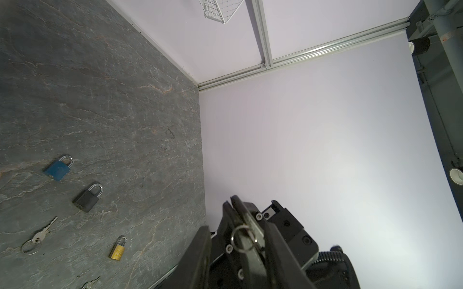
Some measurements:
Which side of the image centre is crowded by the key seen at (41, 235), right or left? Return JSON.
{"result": "left"}

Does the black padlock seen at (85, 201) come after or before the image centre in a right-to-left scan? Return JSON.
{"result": "after"}

